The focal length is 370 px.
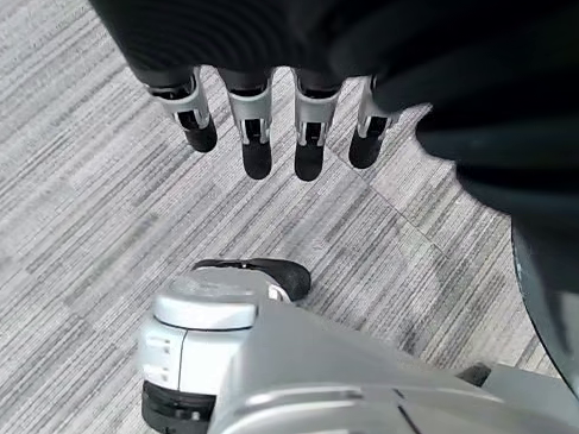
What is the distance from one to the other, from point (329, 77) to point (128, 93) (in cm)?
53.0

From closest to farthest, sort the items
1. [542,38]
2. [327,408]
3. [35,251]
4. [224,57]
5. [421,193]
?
[542,38], [224,57], [327,408], [35,251], [421,193]

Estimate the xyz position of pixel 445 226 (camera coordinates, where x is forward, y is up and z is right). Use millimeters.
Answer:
(613, -16, 257)

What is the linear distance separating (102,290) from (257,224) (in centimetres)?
23.6

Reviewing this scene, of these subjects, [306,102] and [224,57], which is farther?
[306,102]

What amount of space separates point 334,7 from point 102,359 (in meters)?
0.571

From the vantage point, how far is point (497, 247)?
2.048ft

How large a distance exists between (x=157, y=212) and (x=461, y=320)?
503 mm

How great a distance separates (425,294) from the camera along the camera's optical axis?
23.32 inches

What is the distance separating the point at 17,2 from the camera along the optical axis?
551mm

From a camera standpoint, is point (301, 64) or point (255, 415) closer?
point (301, 64)

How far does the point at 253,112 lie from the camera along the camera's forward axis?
162 mm

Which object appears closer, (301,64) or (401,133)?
(301,64)

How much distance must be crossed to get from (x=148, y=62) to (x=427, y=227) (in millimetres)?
579

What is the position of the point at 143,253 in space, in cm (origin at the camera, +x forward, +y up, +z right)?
(53.7, -5.3, -21.1)

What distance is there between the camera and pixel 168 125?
56.4cm

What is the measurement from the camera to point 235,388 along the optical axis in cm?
18.5

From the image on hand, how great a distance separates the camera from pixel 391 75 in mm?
77

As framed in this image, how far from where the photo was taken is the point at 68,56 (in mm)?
553

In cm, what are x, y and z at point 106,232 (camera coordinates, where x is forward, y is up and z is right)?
(53.3, -2.2, -26.2)

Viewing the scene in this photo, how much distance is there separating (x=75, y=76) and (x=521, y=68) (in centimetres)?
63.1

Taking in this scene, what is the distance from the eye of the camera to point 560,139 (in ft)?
0.202

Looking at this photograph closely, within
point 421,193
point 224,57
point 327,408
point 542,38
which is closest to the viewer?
point 542,38
